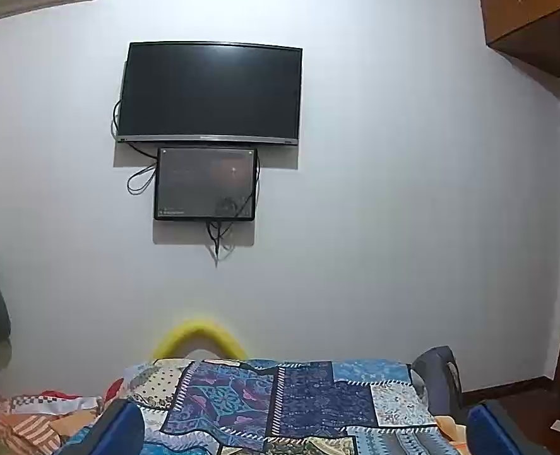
* **the spot at (x=461, y=55) distance to camera:** 1.77 m
* **depth of the spot at (x=544, y=51):** 1.65 m
* **dist the spot at (x=544, y=51) to the spot at (x=461, y=55):** 0.53 m
* **nearest pick (the spot at (x=67, y=258), the spot at (x=407, y=190)):** The spot at (x=67, y=258)
* **viewer distance to the spot at (x=55, y=365):** 1.42 m
* **the spot at (x=226, y=45) depth from viewpoint:** 1.49 m
* **Distance (the spot at (x=67, y=258), the spot at (x=55, y=365)):** 0.48 m
* **sensor-to-spot at (x=295, y=200) distance:** 1.62 m
